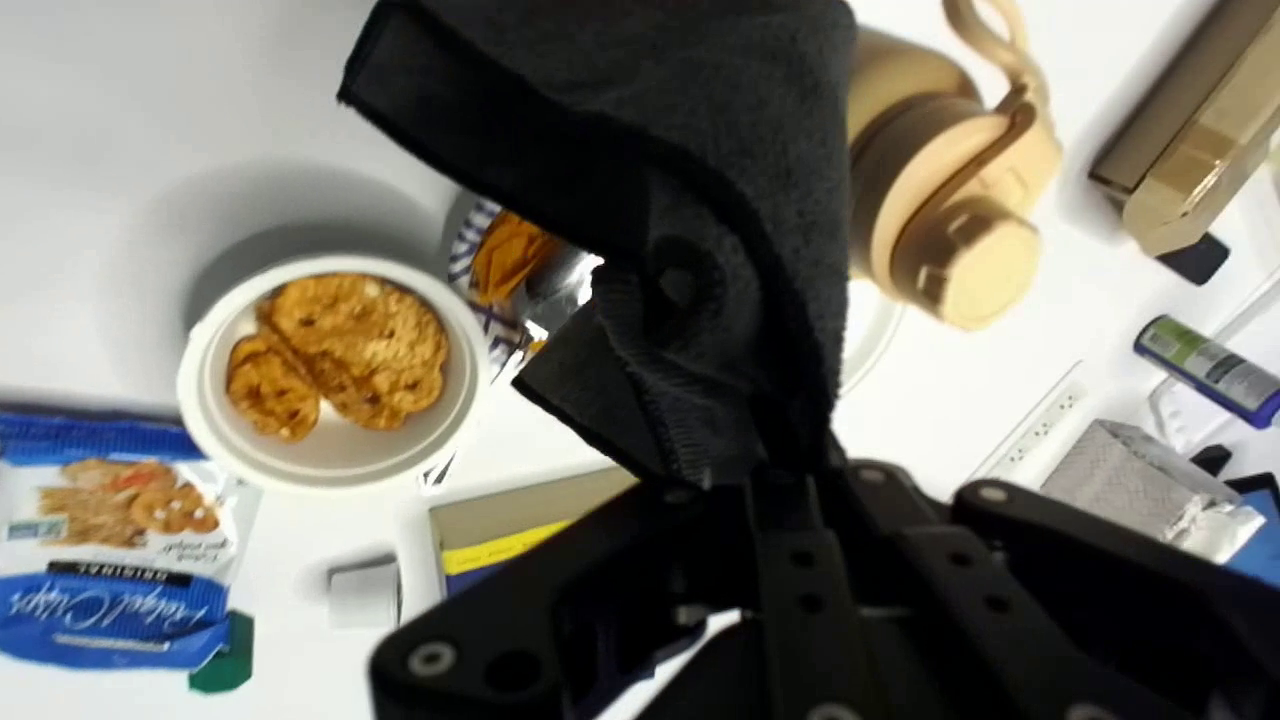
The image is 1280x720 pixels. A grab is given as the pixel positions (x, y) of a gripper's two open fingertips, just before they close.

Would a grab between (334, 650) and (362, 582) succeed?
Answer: No

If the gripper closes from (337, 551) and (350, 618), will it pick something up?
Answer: Yes

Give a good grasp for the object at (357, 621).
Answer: [[311, 591], [412, 570]]

